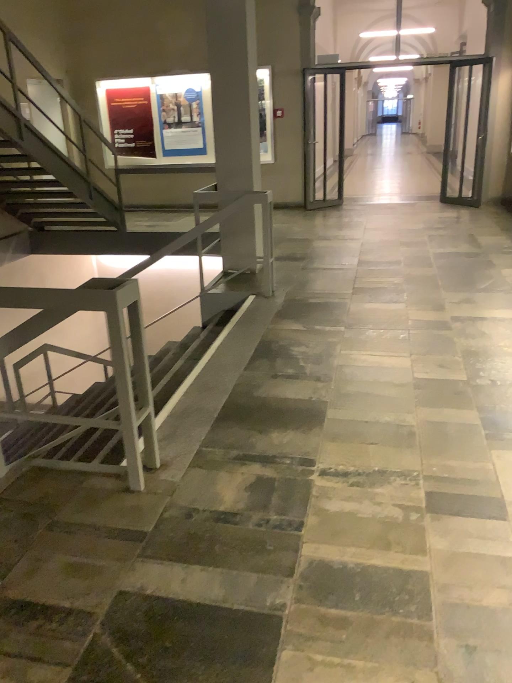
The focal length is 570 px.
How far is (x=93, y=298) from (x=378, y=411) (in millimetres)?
1637

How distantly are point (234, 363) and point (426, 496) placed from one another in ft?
5.65

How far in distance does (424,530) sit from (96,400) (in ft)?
9.14

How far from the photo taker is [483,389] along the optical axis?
328 centimetres

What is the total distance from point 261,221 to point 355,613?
3607 mm

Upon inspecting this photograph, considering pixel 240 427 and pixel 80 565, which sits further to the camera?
pixel 240 427

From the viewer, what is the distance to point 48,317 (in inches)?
92.4

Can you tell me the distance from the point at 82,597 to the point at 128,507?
48 centimetres

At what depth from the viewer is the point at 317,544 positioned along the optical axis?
2.11m

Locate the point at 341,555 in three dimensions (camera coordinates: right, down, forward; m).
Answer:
(0.31, 0.80, 2.05)

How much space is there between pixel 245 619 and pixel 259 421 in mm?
1297

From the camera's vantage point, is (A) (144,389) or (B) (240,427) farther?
(B) (240,427)

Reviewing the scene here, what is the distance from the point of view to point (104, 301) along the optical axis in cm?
227

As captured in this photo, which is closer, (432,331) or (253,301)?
(432,331)

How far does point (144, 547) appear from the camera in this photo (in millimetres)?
2129

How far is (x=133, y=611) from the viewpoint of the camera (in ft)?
6.05

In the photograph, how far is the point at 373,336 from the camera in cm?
410

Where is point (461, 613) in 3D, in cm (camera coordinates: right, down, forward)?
(65, 88, 179)

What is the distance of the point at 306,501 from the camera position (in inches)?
92.9

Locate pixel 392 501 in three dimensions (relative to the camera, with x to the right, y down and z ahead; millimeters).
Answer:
(564, 689, 2334)

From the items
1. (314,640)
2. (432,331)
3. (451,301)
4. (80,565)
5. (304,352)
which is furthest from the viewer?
(451,301)

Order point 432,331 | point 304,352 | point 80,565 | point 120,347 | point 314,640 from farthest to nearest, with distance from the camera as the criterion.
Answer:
point 432,331, point 304,352, point 120,347, point 80,565, point 314,640

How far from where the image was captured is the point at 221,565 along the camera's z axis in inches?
79.9
